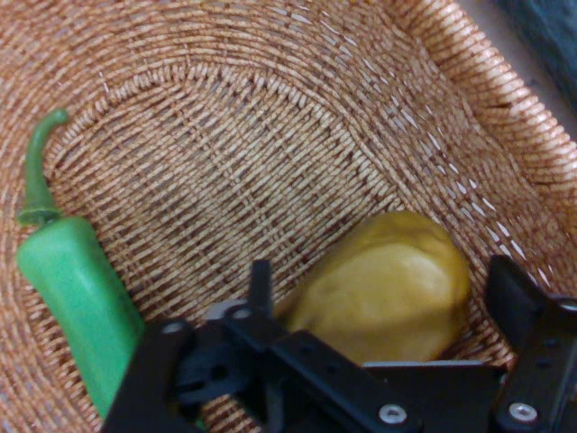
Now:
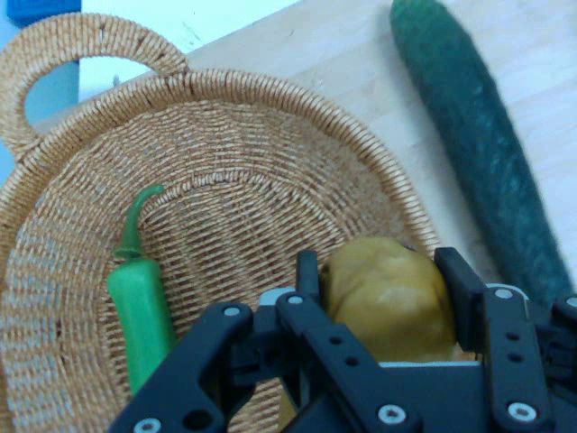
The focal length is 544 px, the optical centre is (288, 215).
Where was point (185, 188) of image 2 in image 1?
[100, 107]
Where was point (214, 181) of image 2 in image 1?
[138, 89]
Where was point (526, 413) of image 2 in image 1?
on the gripper
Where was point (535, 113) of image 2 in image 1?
out of view
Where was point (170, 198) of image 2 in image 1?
[83, 127]
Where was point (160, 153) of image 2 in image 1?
[50, 65]
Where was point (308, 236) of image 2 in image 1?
[290, 134]
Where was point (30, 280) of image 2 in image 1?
out of view
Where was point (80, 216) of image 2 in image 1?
out of view
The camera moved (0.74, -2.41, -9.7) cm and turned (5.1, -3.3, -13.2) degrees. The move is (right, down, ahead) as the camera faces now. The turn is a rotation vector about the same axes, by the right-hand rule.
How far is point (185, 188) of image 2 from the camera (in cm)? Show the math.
Same point in image 1: (100, 107)
Lens distortion: small
With the camera's turn undone = (100, 107) rotated by (-5.1, 3.3, 13.2) degrees = (160, 123)
Disparity in y = 123 − 188 = -65 px
Pixels from centre = 123 − 215 = -92 px
Depth = (focal length × move down − pixels from centre × move ahead) / disparity = (544 × (-2.41) − (-92) × (-9.7)) / (-65) = (-1311.04 − 892.4) / (-65) = -2203.44 / (-65) = 33.9 cm
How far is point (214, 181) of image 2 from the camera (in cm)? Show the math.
Same point in image 1: (138, 89)
Lens distortion: small
With the camera's turn undone = (138, 89) rotated by (-5.1, 3.3, 13.2) degrees = (200, 114)
Disparity in y = 114 − 181 = -67 px
Pixels from centre = 114 − 215 = -101 px
Depth = (focal length × move down − pixels from centre × move ahead) / disparity = (544 × (-2.41) − (-101) × (-9.7)) / (-67) = (-1311.04 − 979.7) / (-67) = -2290.74 / (-67) = 34.2 cm
